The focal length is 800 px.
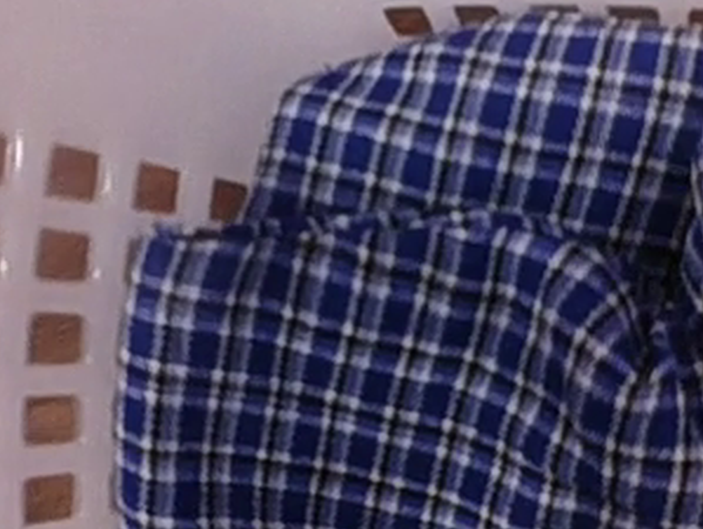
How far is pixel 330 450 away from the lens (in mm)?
97

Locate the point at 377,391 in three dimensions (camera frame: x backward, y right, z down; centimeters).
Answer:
(-9.6, 0.3, 1.5)

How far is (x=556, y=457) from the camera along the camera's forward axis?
0.284ft

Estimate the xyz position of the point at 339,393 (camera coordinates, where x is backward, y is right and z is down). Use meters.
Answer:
(-0.097, -0.002, 0.016)

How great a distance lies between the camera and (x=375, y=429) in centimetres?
9.6

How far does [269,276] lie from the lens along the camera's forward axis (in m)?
0.10

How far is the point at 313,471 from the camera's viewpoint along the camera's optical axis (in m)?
0.10

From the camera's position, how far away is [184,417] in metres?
0.10

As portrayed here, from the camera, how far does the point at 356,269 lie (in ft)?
0.32

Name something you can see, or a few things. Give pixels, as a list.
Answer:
- white basket (3, 50)
- crumpled fine-check blue shirt (471, 405)

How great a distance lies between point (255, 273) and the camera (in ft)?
0.32
